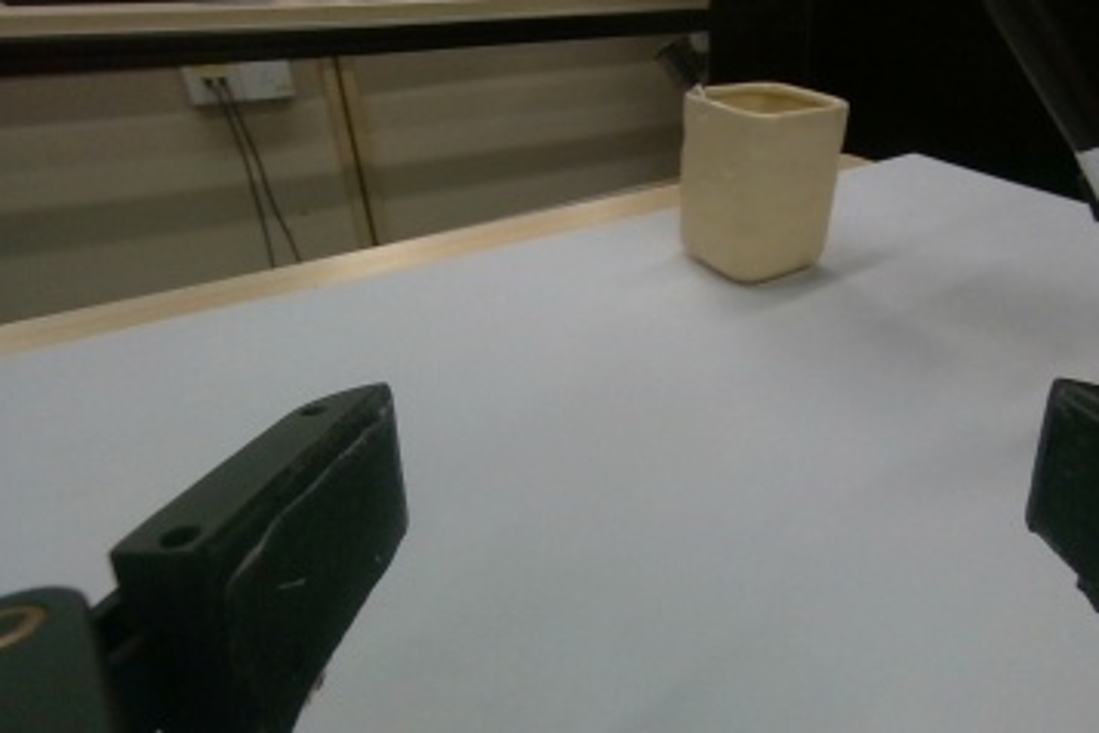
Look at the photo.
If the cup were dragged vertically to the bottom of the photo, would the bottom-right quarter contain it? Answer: Yes.
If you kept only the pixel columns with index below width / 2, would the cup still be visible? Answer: No.
